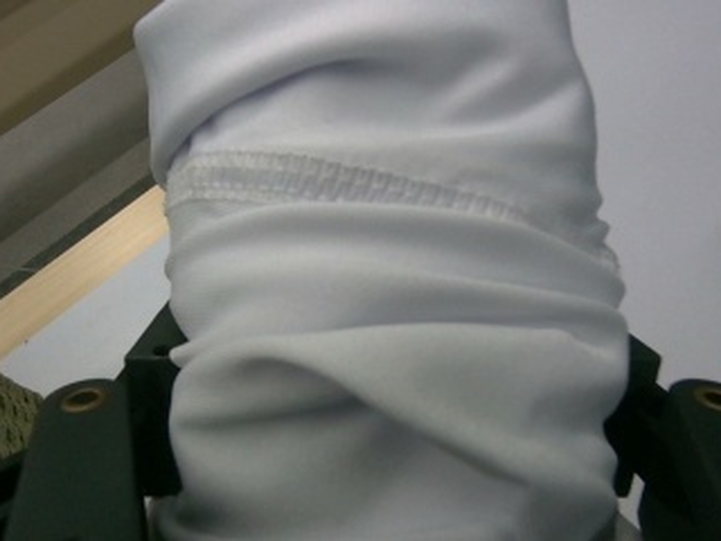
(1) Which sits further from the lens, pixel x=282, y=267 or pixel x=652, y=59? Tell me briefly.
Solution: Comparing how far pixel x=652, y=59 and pixel x=282, y=267 are from the camera, the farther is pixel x=652, y=59.
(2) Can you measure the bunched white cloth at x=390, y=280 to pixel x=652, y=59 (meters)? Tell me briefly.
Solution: The real-world distance between the bunched white cloth at x=390, y=280 and pixel x=652, y=59 is approximately 0.45 metres.
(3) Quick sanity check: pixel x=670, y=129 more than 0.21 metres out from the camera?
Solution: Yes
